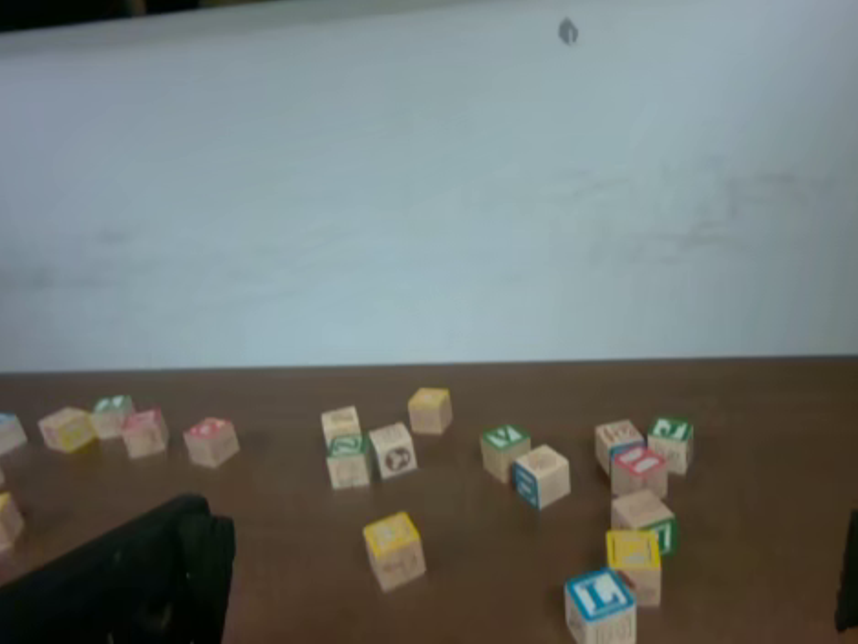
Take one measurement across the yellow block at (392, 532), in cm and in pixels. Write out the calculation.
Actual size ≈ 3.0 cm
Endpoints: (369, 542), (413, 524)
Size in the image = √((413 − 369)² + (542 − 524)²) = 48 px
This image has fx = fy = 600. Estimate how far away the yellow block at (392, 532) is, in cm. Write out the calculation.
Distance from the camera = focal length × actual size / size in the image = 600 × 3.0 / 48 = 37.5 cm
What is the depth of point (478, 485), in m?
0.471
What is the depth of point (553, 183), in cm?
59.6
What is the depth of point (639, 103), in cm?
55.9
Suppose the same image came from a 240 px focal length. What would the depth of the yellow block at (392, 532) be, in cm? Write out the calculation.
Distance from the camera = focal length × actual size / size in the image = 240 × 3.0 / 48 = 15.0 cm
